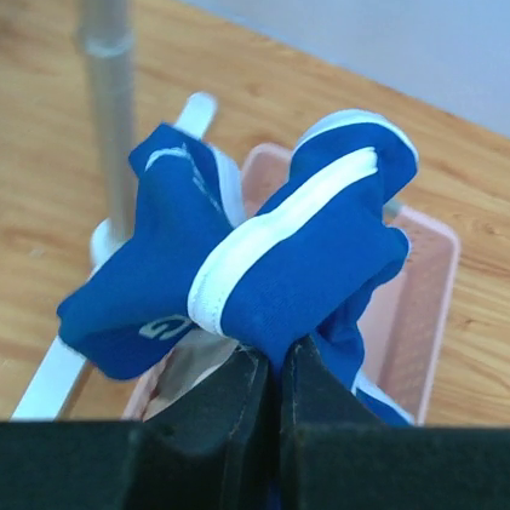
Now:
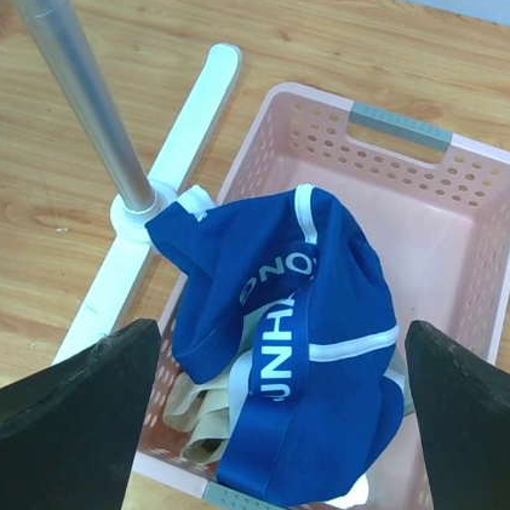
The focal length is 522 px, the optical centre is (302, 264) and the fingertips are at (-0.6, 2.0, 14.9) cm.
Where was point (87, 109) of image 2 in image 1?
[112, 154]
